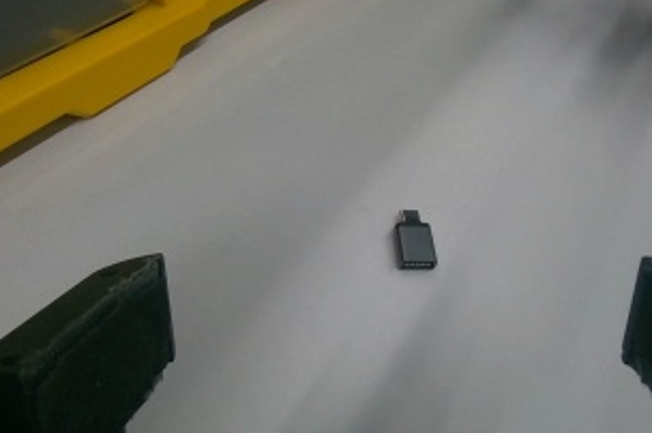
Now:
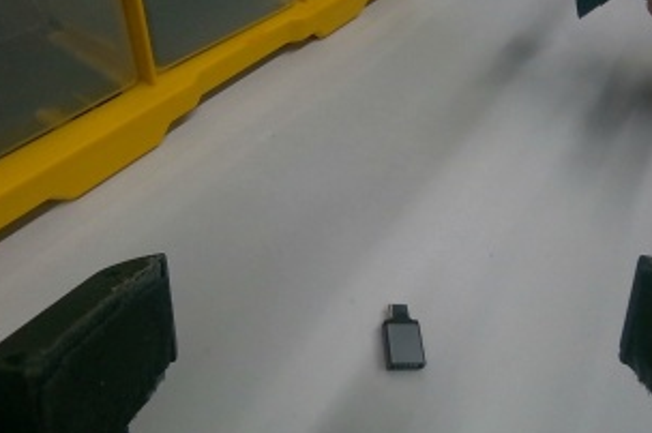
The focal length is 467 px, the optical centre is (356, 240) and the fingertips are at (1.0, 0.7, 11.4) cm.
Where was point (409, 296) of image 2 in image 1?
[420, 204]
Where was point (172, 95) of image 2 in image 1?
[183, 16]
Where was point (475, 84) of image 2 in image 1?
[482, 17]
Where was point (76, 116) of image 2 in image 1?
[87, 34]
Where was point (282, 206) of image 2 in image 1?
[293, 126]
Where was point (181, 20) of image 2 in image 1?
out of view
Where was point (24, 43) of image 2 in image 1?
out of view
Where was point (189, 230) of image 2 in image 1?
[204, 148]
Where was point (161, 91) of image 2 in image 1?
[172, 11]
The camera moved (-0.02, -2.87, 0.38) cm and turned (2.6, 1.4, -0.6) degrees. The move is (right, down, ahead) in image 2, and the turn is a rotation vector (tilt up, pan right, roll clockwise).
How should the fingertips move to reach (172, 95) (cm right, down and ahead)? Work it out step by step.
Match in image 1: (183, 16)
Lens distortion: small
Corrected for the turn = (183, 16) rotated by (-2.6, -1.4, 0.6) degrees = (176, 38)
Shift in y = 38 - 95 = -57 px
Pixels from centre = 38 - 240 = -202 px
Depth = (focal length * move down - pixels from centre * move ahead) / shift = (467 * (-2.87) - (-202) * 0.38) / (-57) = (-1340.29 - (-76.76)) / (-57) = -1263.53 / (-57) = 22.2 cm
Right of the camera = (x - centre x) * depth / focal length = (172 - 356) * 22.2 / 467 = -8.7 cm
Down from the camera = (y - centre y) * depth / focal length = (95 - 240) * 22.2 / 467 = -6.9 cm
Offset = (right, down, depth) - fingertips = (-8.7, -6.9, 22.2) - (1.0, 0.7, 11.4) = (-9.7, -7.6, 10.8) cm
Would the fingertips close on that exact spot? no
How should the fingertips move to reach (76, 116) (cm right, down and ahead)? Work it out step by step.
Match in image 1: (87, 34)
Lens distortion: small
Corrected for the turn = (87, 34) rotated by (-2.6, -1.4, 0.6) degrees = (79, 53)
Shift in y = 53 - 116 = -63 px
Pixels from centre = 53 - 240 = -187 px
Depth = (focal length * move down - pixels from centre * move ahead) / shift = (467 * (-2.87) - (-187) * 0.38) / (-63) = (-1340.29 - (-71.06)) / (-63) = -1269.23 / (-63) = 20.1 cm
Right of the camera = (x - centre x) * depth / focal length = (76 - 356) * 20.1 / 467 = -12.1 cm
Down from the camera = (y - centre y) * depth / focal length = (116 - 240) * 20.1 / 467 = -5.3 cm
Offset = (right, down, depth) - fingertips = (-12.1, -5.3, 20.1) - (1.0, 0.7, 11.4) = (-13.1, -6.0, 8.7) cm
Would the fingertips close on that exact spot? no
